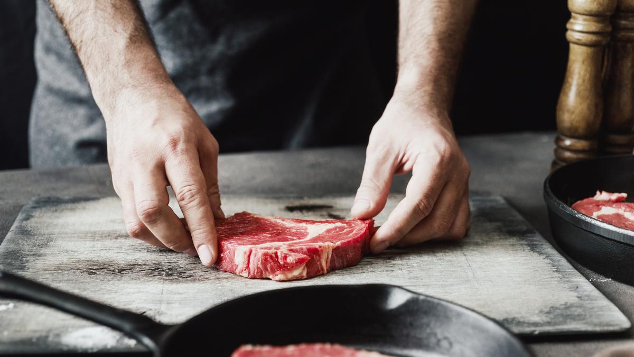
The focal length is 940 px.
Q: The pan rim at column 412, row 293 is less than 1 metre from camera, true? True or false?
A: True.
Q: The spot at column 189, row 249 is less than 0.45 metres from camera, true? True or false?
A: False.
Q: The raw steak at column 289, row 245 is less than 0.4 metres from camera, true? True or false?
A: False.
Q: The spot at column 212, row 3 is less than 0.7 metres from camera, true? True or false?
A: False.
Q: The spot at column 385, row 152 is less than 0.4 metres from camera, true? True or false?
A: False.
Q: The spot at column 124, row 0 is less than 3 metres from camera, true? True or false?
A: True.
